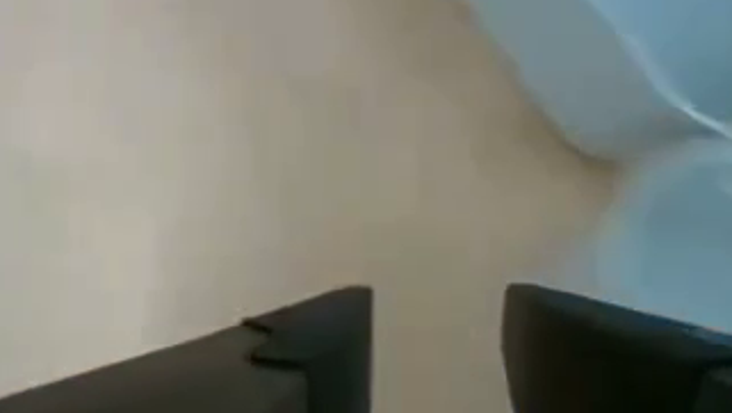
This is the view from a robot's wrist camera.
Prompt: what's the real distance the spot at pixel (x=705, y=304) to the spot at pixel (x=220, y=140)
a. 177 mm b. 368 mm
Response: a

Prompt: Work out how far the spot at pixel (x=311, y=5) is from the camera's viewpoint.
a. 458 mm b. 260 mm
Response: b

Prompt: What distance is the spot at pixel (x=185, y=272) from the camera at?
a. 508 mm b. 1083 mm c. 238 mm d. 112 mm
Response: c

Prompt: So how far away from us is the spot at pixel (x=489, y=258) in this picture?
a. 147 mm b. 250 mm c. 426 mm d. 725 mm
Response: b

Prompt: what depth is the spot at pixel (x=705, y=304) at
a. 413 mm b. 257 mm
Response: b

Prompt: Estimate the distance from the camera to the spot at pixel (x=534, y=119).
a. 147 mm b. 262 mm c. 46 mm d. 83 mm
Response: b

